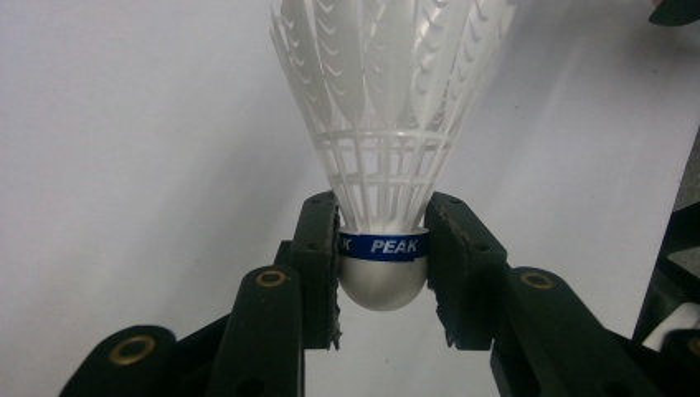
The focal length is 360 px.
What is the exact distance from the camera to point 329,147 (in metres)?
0.082

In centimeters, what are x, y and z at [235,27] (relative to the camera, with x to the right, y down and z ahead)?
(-8.1, -12.1, 25.3)

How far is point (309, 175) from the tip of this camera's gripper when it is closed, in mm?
125

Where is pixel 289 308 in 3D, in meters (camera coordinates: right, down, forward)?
(-0.010, 0.018, 0.059)

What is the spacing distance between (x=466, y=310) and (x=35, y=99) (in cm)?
29.8

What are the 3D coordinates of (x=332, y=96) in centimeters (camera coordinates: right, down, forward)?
(-0.4, -2.1, 7.5)

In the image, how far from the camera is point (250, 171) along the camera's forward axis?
0.231 m

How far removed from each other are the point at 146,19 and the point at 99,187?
0.124 metres

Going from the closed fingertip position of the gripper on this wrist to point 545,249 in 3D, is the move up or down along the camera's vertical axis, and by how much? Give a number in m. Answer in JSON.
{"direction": "down", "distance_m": 0.025}

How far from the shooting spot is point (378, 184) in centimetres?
8.0

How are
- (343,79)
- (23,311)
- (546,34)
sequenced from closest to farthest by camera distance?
(343,79), (23,311), (546,34)

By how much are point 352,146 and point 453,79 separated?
0.025 meters

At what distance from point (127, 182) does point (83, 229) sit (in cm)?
3.8

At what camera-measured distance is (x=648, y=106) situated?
25.1cm

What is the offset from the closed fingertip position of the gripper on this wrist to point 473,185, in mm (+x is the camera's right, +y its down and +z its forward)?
(71, -16, 121)

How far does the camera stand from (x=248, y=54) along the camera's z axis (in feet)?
0.815

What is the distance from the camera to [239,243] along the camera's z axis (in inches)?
8.74

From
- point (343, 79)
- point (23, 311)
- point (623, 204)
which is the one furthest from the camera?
point (623, 204)

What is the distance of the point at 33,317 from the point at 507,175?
30.3cm

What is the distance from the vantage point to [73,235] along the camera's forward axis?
219 millimetres

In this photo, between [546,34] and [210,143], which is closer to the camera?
[210,143]

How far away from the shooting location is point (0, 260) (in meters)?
0.214

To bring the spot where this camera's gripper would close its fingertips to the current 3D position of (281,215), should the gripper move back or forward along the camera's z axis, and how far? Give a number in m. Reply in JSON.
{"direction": "forward", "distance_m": 0.113}

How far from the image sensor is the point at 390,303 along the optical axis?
0.086 meters

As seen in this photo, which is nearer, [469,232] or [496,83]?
[469,232]
